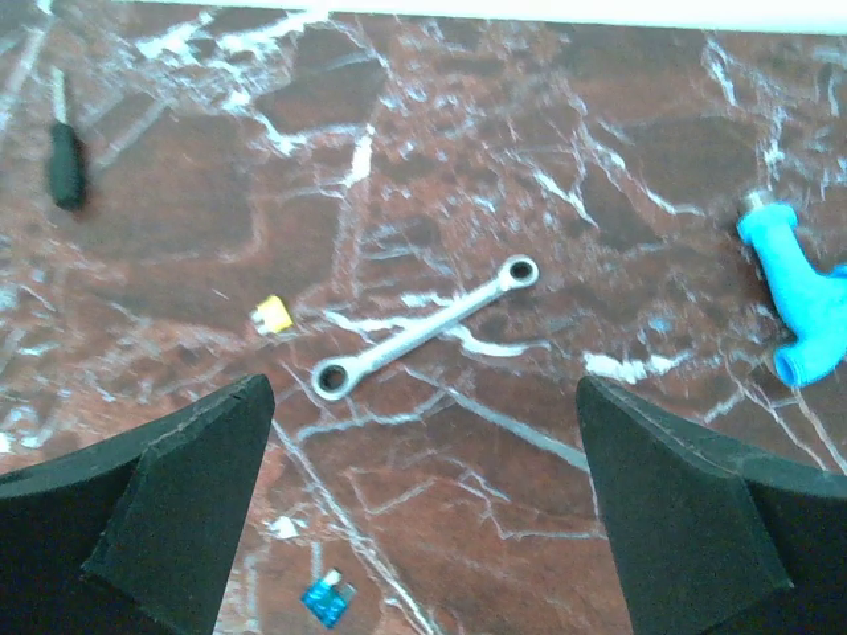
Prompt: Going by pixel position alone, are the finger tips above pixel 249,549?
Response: yes

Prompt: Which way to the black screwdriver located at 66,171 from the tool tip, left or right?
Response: left

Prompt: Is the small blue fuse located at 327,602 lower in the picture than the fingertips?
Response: yes

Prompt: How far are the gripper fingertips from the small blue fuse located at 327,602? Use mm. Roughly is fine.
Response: 139

